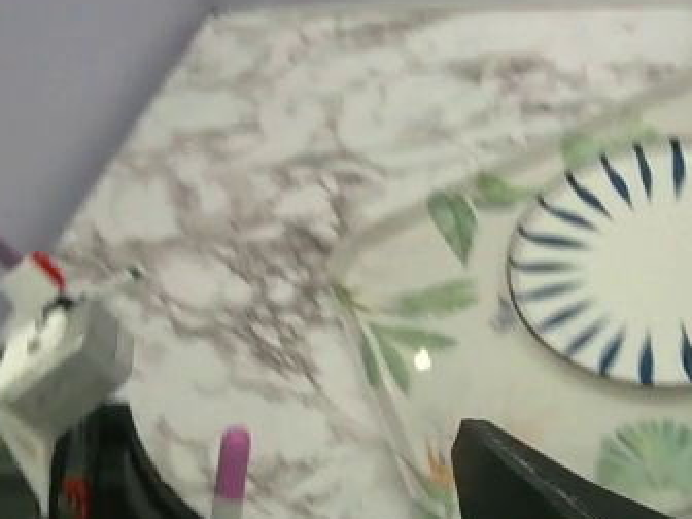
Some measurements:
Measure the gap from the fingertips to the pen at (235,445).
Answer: approximately 7.9 inches
